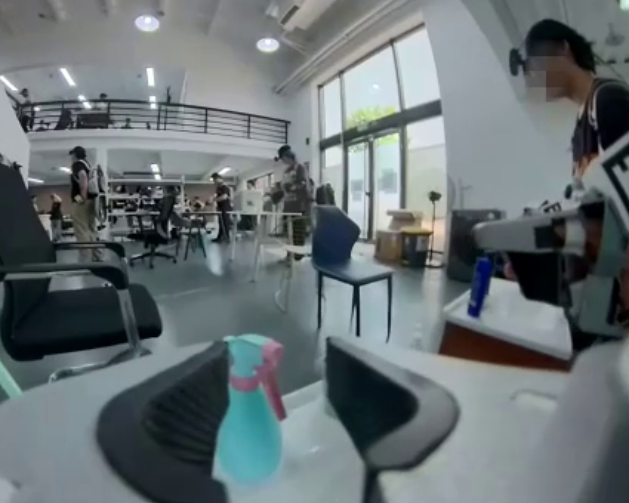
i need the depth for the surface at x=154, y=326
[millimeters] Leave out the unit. 548
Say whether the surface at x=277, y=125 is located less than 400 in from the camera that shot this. yes
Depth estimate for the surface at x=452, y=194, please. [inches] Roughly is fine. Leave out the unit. 125
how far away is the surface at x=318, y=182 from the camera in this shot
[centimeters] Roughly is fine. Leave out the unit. 553
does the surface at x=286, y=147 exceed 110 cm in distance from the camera yes
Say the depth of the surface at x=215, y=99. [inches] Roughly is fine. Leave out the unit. 178
